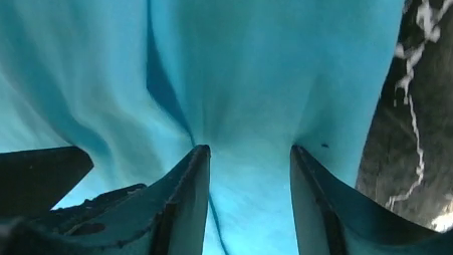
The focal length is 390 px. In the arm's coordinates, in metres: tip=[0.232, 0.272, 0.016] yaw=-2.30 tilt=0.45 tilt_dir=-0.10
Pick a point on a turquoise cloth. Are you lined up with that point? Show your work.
Turquoise cloth: pixel (134, 12)
Spot straight below the gripper: (249, 153)
Error right in the picture: about -0.038 m
Error up in the picture: about 0.053 m
Picture right, in the arm's axes = (cos(yaw), sin(yaw)) = (cos(-2.30), sin(-2.30)) = (-0.666, -0.746)
Picture up, in the arm's axes = (-sin(yaw), cos(yaw)) = (0.746, -0.666)
Move = error right * picture right + error up * picture up = -0.038 * (-0.666, -0.746) + 0.053 * (0.746, -0.666) = (0.065, -0.007) m
New position = tip + move = (0.232, 0.272) + (0.065, -0.007) = (0.297, 0.265) m
Distance to move = sqrt(0.065^2 + (-0.007)^2) = 0.065 m
Lined up (within 0.02 m)? 0.065 >= 0.02, so no
